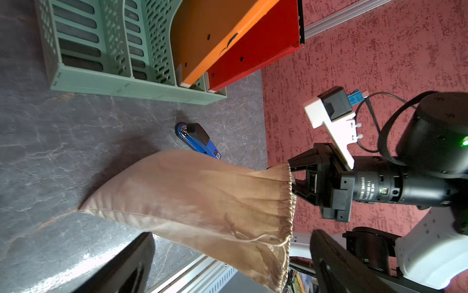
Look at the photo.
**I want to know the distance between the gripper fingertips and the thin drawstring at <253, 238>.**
I estimate 91 mm.

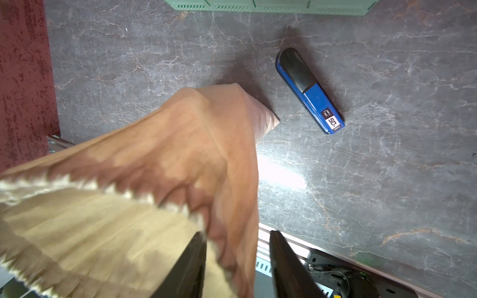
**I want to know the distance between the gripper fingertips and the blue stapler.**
I estimate 229 mm.

